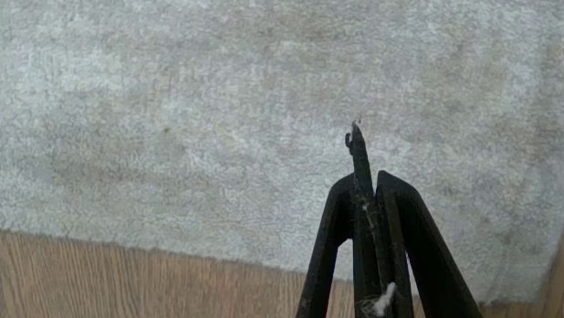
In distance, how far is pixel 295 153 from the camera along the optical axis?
478 mm

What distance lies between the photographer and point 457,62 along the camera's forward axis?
44.3cm

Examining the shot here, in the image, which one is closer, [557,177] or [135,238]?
[557,177]

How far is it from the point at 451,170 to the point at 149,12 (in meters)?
0.257

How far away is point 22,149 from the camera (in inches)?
19.77

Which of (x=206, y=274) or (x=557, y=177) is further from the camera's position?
(x=206, y=274)

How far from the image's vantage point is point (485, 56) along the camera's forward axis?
0.440 metres

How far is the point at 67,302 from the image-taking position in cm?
55.3

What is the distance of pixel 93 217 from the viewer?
20.21 inches

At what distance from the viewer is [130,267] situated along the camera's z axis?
53.4cm

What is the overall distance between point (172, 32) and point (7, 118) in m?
0.155

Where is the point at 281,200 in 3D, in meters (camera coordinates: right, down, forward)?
(0.001, 0.035, 0.490)

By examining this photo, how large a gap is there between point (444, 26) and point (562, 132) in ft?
0.404

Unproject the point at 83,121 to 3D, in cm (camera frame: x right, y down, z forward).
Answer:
(-15.6, -2.9, 48.9)

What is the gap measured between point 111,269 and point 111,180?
0.089 m

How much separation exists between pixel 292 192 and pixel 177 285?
14.3 centimetres

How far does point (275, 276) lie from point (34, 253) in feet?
0.710

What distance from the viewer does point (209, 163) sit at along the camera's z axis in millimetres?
488

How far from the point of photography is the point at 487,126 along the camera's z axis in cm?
45.3

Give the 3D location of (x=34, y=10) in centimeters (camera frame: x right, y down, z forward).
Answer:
(-18.2, -10.8, 46.6)
